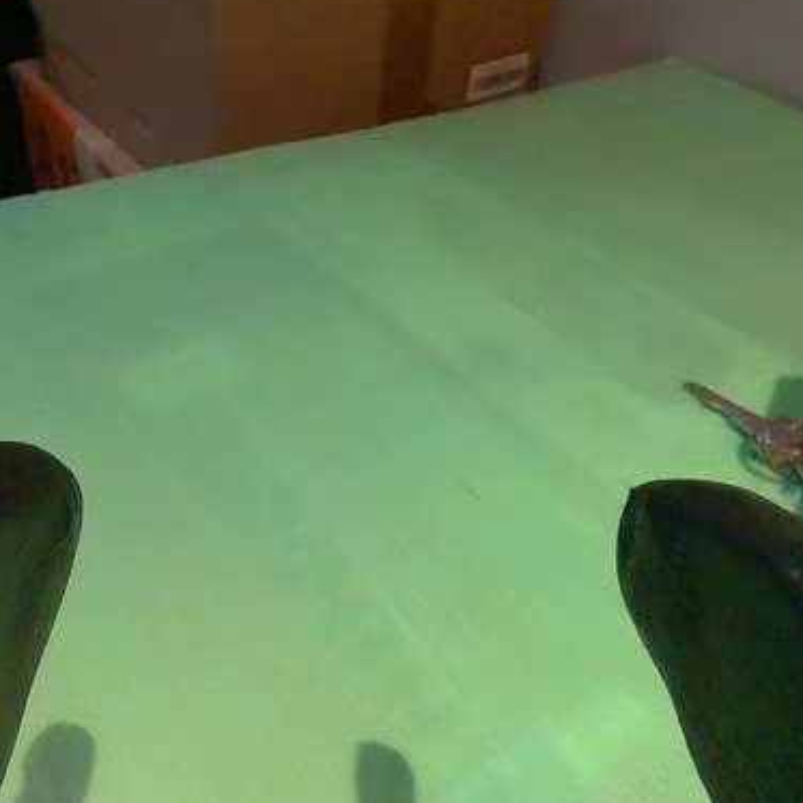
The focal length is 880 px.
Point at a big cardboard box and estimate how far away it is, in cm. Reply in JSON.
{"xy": [209, 29], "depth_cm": 52.4}
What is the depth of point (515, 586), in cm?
25.6
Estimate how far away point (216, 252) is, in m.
0.398
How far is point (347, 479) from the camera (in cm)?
28.8
